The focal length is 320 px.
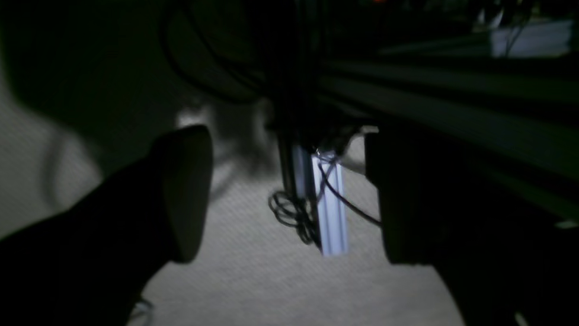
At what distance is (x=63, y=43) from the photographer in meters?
0.407

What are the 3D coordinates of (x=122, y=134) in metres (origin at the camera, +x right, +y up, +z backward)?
(-0.229, 0.039, -0.454)

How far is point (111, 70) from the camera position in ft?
1.388

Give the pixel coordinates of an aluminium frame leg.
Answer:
(332, 205)

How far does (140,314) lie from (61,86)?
0.403 metres

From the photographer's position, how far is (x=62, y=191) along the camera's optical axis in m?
0.472

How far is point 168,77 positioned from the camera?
1.422 ft

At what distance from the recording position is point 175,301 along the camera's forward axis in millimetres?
581

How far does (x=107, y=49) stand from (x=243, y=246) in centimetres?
35.3

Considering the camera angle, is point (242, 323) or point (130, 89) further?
point (242, 323)

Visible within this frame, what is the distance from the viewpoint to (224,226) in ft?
1.766

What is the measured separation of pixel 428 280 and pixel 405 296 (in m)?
0.059

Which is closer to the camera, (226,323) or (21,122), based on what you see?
(21,122)

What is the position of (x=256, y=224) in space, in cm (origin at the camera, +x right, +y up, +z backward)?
(-5.6, -10.5, -54.6)

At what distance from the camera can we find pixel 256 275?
0.587 metres

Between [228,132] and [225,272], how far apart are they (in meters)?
0.263

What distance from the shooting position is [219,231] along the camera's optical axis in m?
0.541
